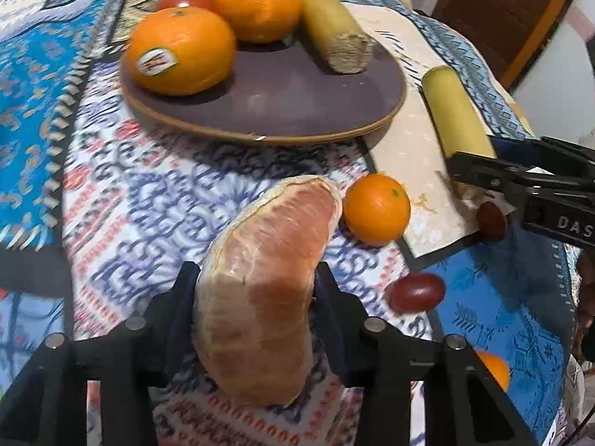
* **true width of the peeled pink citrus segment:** 4.1 cm
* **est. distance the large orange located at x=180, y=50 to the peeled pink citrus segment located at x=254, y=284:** 11.0 cm
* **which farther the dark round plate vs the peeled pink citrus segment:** the dark round plate
